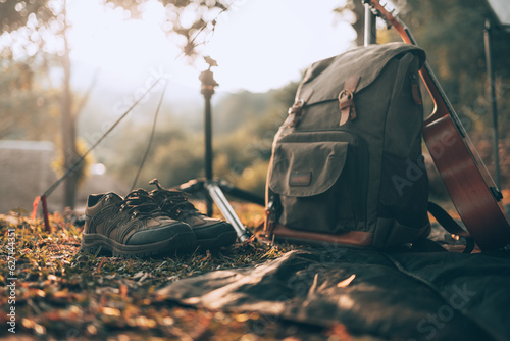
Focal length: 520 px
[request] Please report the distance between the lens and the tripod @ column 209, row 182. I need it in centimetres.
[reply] 153.4 cm
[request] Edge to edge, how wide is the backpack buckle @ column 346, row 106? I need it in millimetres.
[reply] 33 mm
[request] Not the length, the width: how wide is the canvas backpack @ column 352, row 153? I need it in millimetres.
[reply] 352 mm
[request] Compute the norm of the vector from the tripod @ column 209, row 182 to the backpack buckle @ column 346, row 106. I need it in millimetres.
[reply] 518 mm
